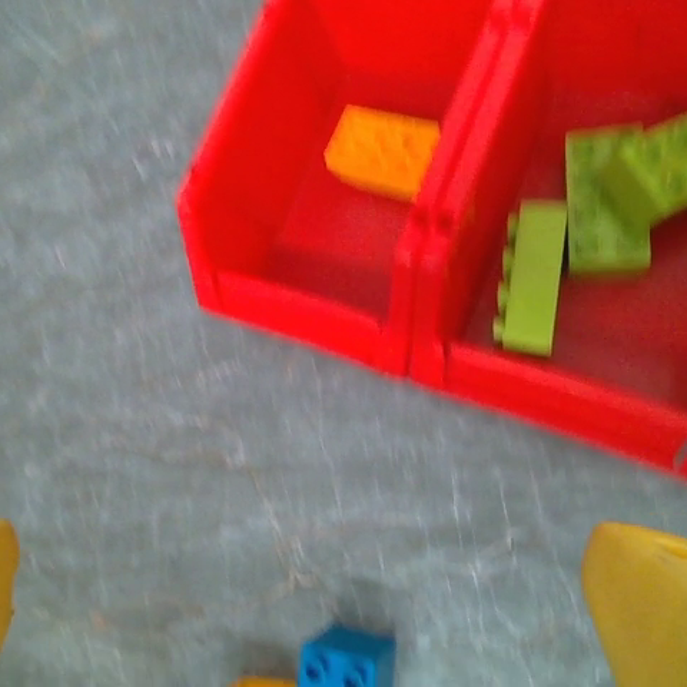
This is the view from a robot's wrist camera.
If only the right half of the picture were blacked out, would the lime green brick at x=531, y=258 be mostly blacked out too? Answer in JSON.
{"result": "yes"}

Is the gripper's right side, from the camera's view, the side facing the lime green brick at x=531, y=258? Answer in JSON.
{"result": "yes"}

